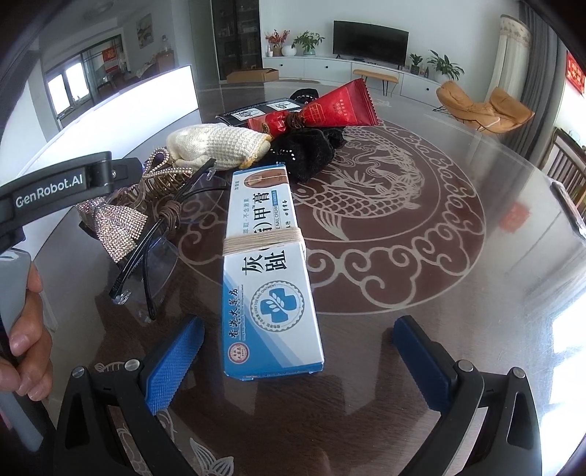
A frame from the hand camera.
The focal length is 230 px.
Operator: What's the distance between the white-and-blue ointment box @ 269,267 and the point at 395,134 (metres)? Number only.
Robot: 0.273
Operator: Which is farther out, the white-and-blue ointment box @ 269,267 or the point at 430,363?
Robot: white-and-blue ointment box @ 269,267
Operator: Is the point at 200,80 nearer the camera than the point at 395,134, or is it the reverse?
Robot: point at 395,134
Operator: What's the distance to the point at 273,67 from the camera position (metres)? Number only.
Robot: 2.228
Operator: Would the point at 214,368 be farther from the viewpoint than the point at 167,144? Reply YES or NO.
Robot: NO
